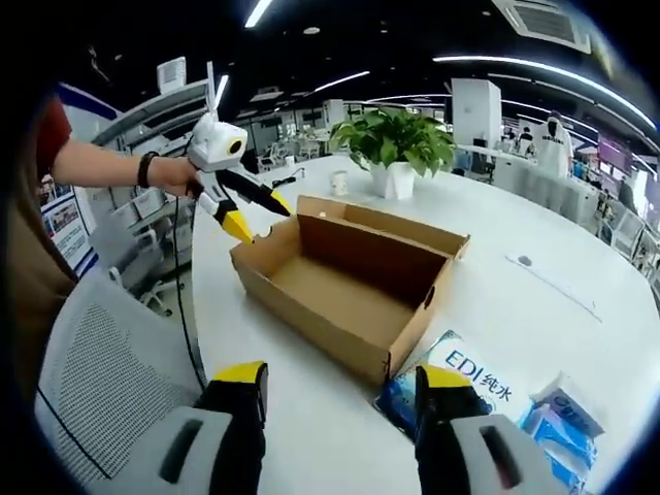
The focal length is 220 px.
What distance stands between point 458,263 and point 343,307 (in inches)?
9.33

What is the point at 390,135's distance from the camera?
523 millimetres

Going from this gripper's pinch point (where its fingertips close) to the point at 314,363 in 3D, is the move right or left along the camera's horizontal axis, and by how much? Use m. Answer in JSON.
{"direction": "left", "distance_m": 0.043}

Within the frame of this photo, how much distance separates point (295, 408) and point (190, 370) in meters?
0.17

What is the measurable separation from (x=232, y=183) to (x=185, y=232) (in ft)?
7.53

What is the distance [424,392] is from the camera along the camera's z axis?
77 millimetres

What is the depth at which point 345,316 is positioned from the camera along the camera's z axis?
29.8cm

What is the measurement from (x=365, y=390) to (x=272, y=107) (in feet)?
22.57

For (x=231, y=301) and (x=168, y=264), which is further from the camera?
(x=168, y=264)

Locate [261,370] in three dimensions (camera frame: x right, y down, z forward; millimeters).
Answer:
(-39, 52, 94)

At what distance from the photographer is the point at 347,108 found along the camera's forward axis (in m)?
5.23

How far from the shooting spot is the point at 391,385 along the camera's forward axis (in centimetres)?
17.2

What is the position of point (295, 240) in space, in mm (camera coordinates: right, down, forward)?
(-87, -50, 414)

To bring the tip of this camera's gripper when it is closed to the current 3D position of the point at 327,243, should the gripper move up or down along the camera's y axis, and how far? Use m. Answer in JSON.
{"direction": "up", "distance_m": 0.095}

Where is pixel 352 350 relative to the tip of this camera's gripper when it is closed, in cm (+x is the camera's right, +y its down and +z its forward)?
(0.0, 2.3, 6.7)

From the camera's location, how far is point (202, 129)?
0.20m

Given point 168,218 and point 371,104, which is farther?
point 371,104

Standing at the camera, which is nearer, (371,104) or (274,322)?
(274,322)

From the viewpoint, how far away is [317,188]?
85.7 cm

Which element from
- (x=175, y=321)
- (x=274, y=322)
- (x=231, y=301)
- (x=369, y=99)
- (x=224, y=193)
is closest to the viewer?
(x=224, y=193)

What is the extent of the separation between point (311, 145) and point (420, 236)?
5.41 metres

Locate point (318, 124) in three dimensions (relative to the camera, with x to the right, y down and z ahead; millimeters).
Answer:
(-662, -4245, 5477)

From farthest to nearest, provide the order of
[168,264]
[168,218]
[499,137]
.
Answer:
1. [499,137]
2. [168,218]
3. [168,264]

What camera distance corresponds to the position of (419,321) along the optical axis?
199mm

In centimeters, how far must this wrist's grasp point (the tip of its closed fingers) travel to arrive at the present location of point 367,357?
6.1

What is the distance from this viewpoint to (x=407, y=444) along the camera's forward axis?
0.498 feet

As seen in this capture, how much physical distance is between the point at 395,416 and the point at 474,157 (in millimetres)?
4566
